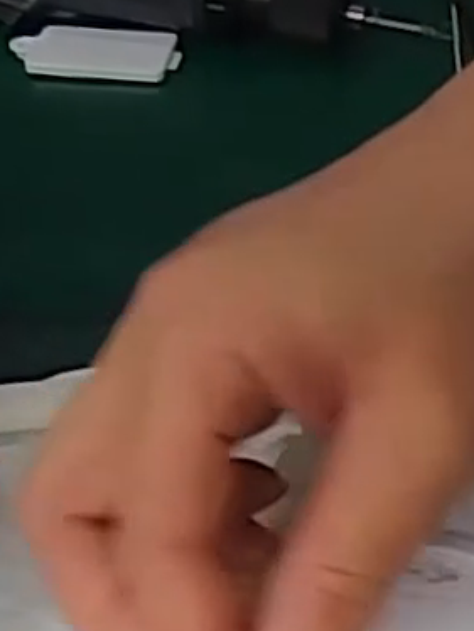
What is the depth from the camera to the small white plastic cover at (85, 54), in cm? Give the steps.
Edges: (9, 47), (181, 59)
Physical size across the view ≈ 7.4 cm
Apparent size = √((181 - 9)² + (59 - 47)²) = 172 px
Focal length ≈ 1120 px
Distance from the camera = focal length · physical size / apparent size = 1120 · 7.4 / 172 = 48.2 cm
